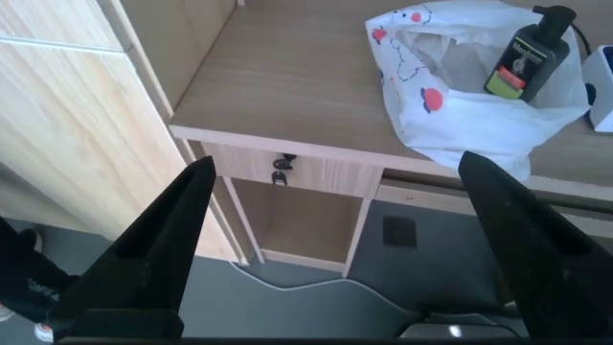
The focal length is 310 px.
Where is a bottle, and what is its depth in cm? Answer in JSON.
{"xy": [537, 51], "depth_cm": 40.3}
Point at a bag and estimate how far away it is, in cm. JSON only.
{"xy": [439, 41], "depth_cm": 53.9}
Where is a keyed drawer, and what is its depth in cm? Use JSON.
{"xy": [318, 173], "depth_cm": 52.2}
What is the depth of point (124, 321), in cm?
6.6
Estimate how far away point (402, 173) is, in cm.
52.5
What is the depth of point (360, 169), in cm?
49.1
